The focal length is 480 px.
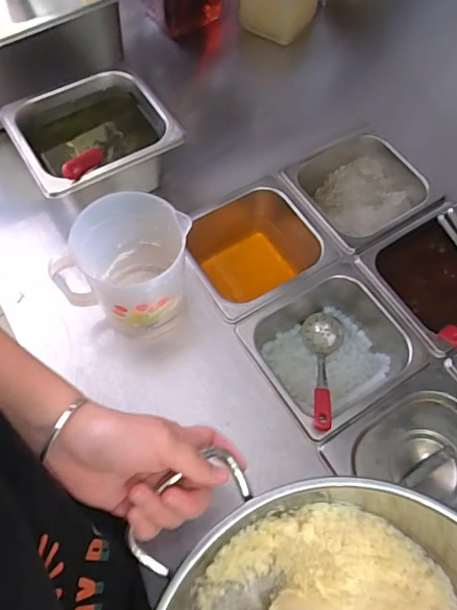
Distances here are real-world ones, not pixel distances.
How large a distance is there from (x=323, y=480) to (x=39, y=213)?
598 mm

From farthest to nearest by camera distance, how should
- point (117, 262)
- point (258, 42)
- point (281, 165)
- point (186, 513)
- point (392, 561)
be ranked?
point (258, 42), point (281, 165), point (117, 262), point (392, 561), point (186, 513)

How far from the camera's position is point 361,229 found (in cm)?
65.3

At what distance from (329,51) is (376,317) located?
24.46 inches

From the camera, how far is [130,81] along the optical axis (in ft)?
1.97

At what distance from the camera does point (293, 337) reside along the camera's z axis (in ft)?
2.04

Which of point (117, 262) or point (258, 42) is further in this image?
point (258, 42)

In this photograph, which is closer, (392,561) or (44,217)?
(392,561)

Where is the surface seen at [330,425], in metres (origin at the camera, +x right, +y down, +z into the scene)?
(0.106, 0.125, 0.495)

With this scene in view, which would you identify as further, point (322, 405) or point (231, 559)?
point (322, 405)

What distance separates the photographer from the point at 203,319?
0.56 metres

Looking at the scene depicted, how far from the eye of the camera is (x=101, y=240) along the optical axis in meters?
0.51

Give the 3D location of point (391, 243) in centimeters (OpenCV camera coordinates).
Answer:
(21.6, -8.2, 63.1)

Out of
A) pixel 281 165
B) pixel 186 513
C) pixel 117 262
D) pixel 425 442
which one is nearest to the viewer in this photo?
pixel 186 513

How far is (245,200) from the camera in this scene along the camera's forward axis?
2.165 feet

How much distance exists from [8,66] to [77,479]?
552 mm

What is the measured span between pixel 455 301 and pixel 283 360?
0.23 metres

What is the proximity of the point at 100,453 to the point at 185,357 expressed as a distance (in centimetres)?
26.5

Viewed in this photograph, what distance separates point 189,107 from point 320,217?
45.1 centimetres

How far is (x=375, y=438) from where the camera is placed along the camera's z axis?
0.51 meters

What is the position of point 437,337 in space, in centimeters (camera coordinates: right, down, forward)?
(24.1, 3.8, 54.8)

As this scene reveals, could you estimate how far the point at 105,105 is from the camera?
624mm

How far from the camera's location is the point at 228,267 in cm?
68.2
